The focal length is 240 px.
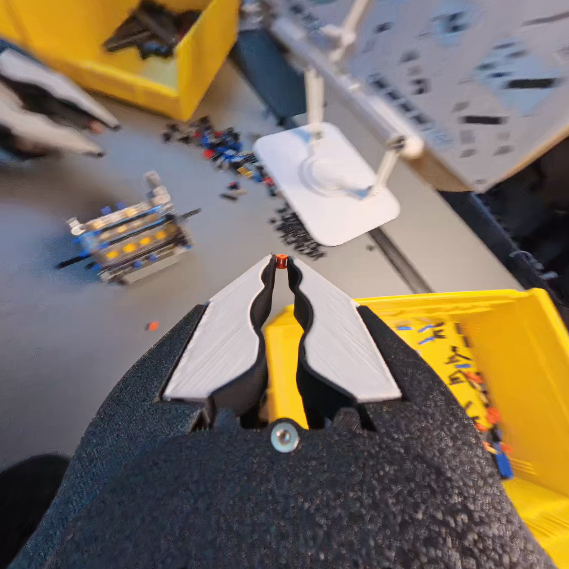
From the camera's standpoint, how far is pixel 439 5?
172mm

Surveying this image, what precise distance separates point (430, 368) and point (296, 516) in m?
0.054

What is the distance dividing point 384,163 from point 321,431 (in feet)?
1.052

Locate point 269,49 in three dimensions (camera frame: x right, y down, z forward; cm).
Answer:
(-3.2, -48.4, 49.3)

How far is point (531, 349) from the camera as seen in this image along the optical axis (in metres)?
0.262

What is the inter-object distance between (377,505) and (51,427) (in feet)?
1.047

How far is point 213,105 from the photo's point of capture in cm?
41.2

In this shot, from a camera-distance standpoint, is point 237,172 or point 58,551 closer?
point 58,551

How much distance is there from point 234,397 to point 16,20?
0.543m

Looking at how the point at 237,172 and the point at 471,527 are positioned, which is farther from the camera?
the point at 237,172

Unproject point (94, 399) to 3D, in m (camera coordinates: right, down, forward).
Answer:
(-0.193, 0.116, 0.242)

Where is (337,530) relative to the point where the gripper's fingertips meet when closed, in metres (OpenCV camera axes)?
(0.009, 0.056, -0.113)

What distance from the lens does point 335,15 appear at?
0.210 meters

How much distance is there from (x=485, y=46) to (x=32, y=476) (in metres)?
0.484

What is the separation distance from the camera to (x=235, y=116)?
413 mm

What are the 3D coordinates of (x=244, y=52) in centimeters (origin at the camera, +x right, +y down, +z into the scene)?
(-8.0, -46.5, 47.7)

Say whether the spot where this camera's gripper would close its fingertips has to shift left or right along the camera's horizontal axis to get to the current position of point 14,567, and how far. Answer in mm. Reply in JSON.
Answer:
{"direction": "left", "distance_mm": 44}

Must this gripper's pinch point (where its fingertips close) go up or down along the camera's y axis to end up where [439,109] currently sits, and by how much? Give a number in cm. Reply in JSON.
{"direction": "up", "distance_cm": 12.7}

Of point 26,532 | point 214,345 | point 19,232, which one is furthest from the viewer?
point 19,232

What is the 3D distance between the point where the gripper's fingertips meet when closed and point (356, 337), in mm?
82

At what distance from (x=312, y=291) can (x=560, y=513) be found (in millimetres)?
341

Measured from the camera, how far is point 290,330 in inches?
11.51

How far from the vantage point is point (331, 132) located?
0.432m

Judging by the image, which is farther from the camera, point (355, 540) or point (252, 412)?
point (252, 412)

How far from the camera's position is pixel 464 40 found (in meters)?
0.170

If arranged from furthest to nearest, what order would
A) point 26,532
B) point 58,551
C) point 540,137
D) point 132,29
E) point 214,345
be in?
point 132,29 → point 26,532 → point 540,137 → point 214,345 → point 58,551

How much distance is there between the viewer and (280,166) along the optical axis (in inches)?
15.18
